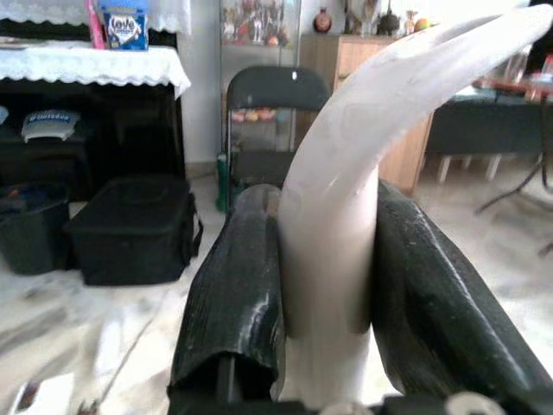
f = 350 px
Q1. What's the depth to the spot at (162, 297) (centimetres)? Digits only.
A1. 114.0

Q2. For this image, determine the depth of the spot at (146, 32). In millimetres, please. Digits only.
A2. 1289

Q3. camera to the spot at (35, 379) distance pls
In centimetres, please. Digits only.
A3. 87.9

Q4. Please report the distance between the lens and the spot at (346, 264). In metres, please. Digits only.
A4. 0.066

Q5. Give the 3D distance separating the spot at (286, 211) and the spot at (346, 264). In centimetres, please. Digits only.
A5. 1.6

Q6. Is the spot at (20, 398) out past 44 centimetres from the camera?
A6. Yes.

